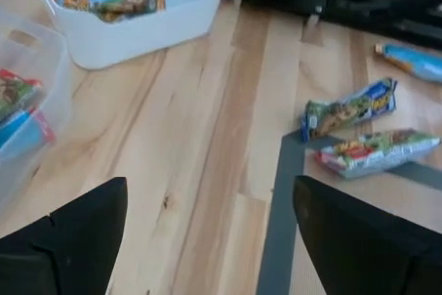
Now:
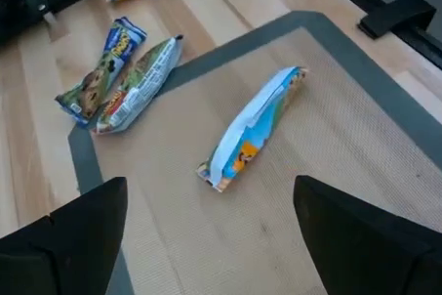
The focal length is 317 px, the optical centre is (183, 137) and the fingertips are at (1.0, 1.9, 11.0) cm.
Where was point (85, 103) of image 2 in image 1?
[323, 124]
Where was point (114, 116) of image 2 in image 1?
[355, 163]
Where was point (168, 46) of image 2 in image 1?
[428, 142]
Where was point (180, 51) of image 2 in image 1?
[428, 152]
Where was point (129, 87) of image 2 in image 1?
[377, 147]
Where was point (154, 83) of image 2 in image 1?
[393, 160]
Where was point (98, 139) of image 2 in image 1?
[312, 163]
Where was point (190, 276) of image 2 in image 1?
out of view
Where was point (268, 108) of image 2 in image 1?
out of view
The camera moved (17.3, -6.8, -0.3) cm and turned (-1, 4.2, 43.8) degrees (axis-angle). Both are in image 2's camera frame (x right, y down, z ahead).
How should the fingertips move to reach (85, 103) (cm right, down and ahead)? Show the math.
Match in image 1: (323, 124)
Lens distortion: small
Corrected for the turn = (323, 124) rotated by (1, -4.2, -43.8) degrees = (250, 36)
Parallax in x = 250 − 85 = 165 px
Pixels from centre = 250 − 183 = 67 px
Depth = (focal length × move right − pixels from centre × move ahead) / parallax = (317 × 17.3 − 67 × (-0.3)) / 165 = (5484.1 − (-20.1)) / 165 = 5504.2 / 165 = 33.4 cm
Right of the camera = (x − centre x) × depth / focal length = (85 − 183) × 33.4 / 317 = -10.3 cm
Down from the camera = (y − centre y) × depth / focal length = (103 − 137) × 33.4 / 317 = -3.6 cm
Offset = (right, down, depth) − fingertips = (-10.3, -3.6, 33.4) − (1.0, 1.9, 11.0) = (-11.3, -5.5, 22.4) cm
Is that point where the fingertips would close? no
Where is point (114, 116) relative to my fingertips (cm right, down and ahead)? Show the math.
Match in image 1: (355, 163)
Lens distortion: small
Corrected for the turn = (355, 163) rotated by (1, -4.2, -43.8) degrees = (298, 43)
Parallax in x = 298 − 114 = 184 px
Pixels from centre = 298 − 183 = 115 px
Depth = (focal length × move right − pixels from centre × move ahead) / parallax = (317 × 17.3 − 115 × (-0.3)) / 184 = (5484.1 − (-34.5)) / 184 = 5518.6 / 184 = 30.0 cm
Right of the camera = (x − centre x) × depth / focal length = (114 − 183) × 30.0 / 317 = -6.5 cm
Down from the camera = (y − centre y) × depth / focal length = (116 − 137) × 30.0 / 317 = -2.0 cm
Offset = (right, down, depth) − fingertips = (-6.5, -2.0, 30.0) − (1.0, 1.9, 11.0) = (-7.5, -3.9, 19.0) cm
Is that point where the fingertips would close? no
